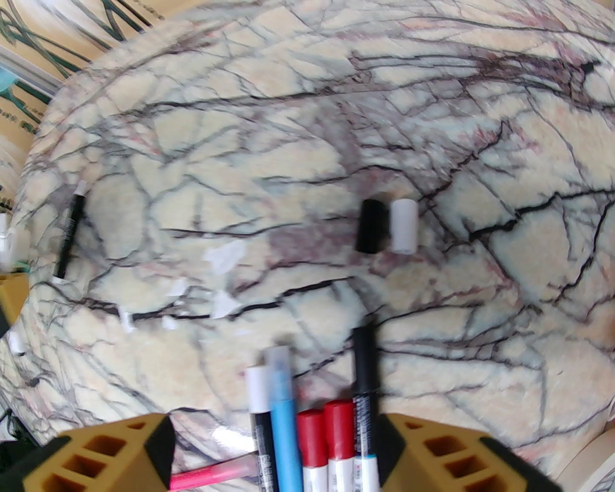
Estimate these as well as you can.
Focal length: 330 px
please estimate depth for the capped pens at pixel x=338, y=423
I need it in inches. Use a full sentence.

The camera is separated from the capped pens at pixel x=338, y=423 by 6.5 inches.

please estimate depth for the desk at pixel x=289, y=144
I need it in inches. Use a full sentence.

The camera is separated from the desk at pixel x=289, y=144 by 9.3 inches.

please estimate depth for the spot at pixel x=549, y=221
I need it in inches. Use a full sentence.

The camera is separated from the spot at pixel x=549, y=221 by 5.8 inches.

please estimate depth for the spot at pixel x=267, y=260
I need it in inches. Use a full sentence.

The camera is separated from the spot at pixel x=267, y=260 by 8.8 inches.

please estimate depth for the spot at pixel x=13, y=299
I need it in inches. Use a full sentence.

The camera is separated from the spot at pixel x=13, y=299 by 7.0 inches.

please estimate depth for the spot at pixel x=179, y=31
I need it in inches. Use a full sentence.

The camera is separated from the spot at pixel x=179, y=31 by 14.0 inches.

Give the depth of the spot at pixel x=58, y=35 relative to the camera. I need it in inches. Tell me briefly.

The depth at the spot at pixel x=58, y=35 is 16.3 inches.

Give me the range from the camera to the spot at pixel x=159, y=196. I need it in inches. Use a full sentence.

Looking through the camera, the spot at pixel x=159, y=196 is about 11.2 inches away.

